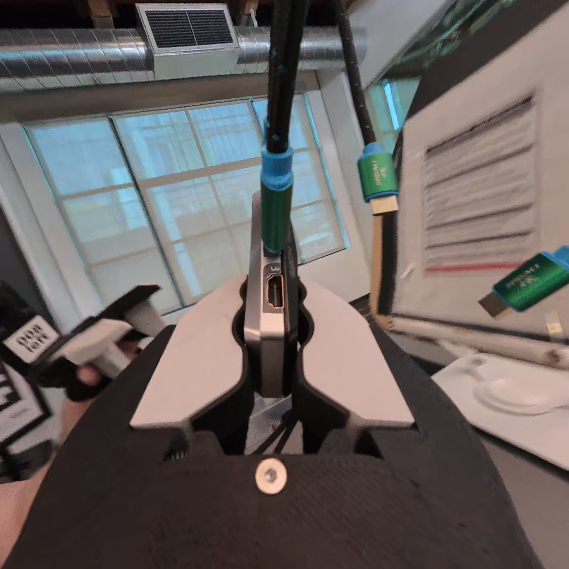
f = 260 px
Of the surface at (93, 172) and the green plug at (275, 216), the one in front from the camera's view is the green plug at (275, 216).
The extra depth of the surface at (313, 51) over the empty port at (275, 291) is 2.52m.
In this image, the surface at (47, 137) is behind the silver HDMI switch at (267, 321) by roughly 2.33m.
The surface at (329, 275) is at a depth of 3.51m.
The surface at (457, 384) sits 0.44m from the camera.
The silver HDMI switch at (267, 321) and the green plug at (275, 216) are 0.03m apart.
